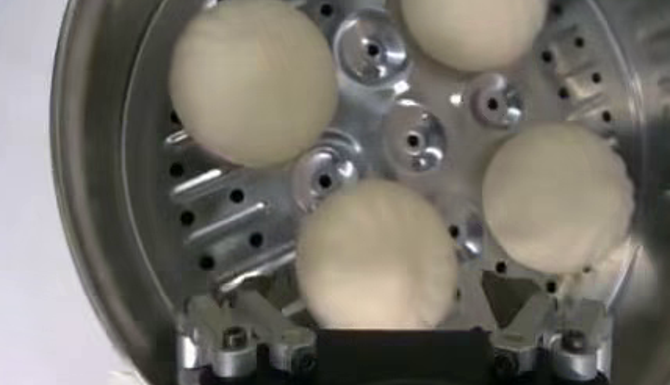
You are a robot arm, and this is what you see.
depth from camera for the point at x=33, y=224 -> Roughly 370 millimetres
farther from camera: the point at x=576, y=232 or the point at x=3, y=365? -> The point at x=3, y=365
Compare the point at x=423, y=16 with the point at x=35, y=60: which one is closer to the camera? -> The point at x=423, y=16
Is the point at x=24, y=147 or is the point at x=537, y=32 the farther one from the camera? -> The point at x=24, y=147
